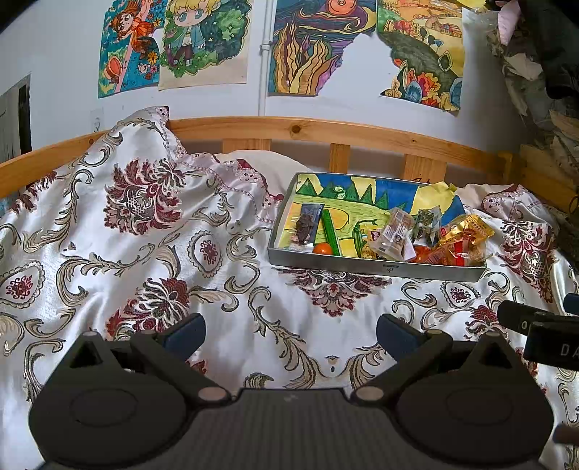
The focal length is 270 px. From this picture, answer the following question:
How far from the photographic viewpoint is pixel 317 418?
5.1 cm

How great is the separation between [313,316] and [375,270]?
0.417 feet

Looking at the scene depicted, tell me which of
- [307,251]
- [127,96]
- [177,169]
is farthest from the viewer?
[127,96]

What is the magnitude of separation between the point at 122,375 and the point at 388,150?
648 millimetres

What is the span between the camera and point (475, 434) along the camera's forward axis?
0.119 ft

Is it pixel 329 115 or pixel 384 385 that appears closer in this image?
pixel 384 385

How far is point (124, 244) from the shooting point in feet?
1.150

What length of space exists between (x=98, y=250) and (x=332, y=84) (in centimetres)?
61.5

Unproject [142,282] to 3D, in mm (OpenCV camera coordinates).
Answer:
(-165, 35, 264)

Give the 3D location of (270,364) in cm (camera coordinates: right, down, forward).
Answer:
(-2.0, 11.0, 24.3)

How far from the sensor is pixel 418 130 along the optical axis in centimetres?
60.4

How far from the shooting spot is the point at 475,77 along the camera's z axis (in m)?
0.498

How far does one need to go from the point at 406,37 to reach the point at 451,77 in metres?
0.162

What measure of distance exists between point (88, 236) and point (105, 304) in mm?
119

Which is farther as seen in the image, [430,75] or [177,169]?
[430,75]

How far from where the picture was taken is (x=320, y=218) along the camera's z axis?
49.5 centimetres

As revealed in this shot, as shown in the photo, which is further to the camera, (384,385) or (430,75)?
(430,75)

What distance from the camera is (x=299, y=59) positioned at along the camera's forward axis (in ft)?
1.777

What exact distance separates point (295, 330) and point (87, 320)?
9.21 inches

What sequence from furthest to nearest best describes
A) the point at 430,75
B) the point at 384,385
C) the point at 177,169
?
the point at 430,75, the point at 177,169, the point at 384,385

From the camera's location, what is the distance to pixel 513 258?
0.362 metres

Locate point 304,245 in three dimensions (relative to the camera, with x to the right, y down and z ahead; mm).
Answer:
(20, -9, 428)

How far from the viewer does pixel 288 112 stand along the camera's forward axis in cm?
61.3
